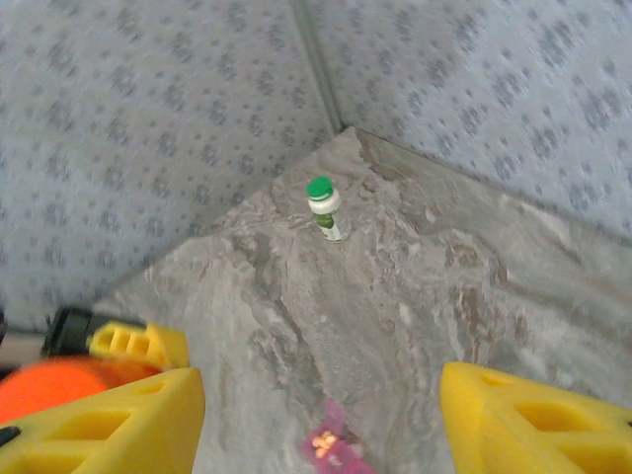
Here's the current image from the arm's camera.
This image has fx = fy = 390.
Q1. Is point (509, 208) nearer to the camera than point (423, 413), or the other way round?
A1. It looks like point (423, 413) is nearer.

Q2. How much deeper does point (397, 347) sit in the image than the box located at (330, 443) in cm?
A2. It's 6 centimeters deeper.

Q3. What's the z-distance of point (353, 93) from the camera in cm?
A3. 81 centimeters or so.

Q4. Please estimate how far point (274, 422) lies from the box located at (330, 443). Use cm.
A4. The distance is about 8 centimeters.

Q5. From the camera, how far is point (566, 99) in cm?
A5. It's 44 centimeters away.

